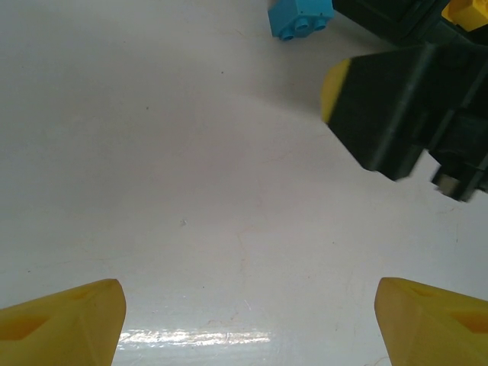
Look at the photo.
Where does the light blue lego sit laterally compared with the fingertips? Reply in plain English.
For the light blue lego: 3.0 cm right.
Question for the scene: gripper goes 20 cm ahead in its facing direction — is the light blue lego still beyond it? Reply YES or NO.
NO.
